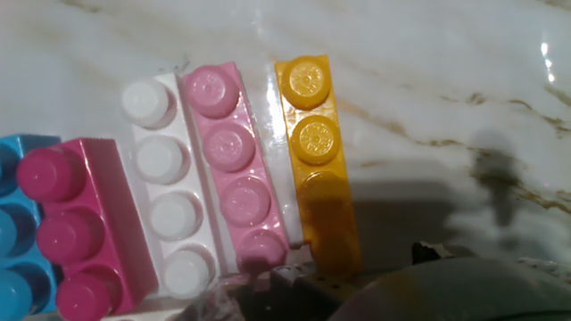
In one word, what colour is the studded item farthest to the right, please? Yellow
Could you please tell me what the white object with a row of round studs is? It is a toy building brick.
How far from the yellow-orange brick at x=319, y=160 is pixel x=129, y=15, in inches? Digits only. 6
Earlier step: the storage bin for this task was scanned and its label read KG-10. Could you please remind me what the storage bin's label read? The storage bin's label read KG-10.
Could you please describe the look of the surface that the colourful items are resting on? Whitish with brown marble-like veins
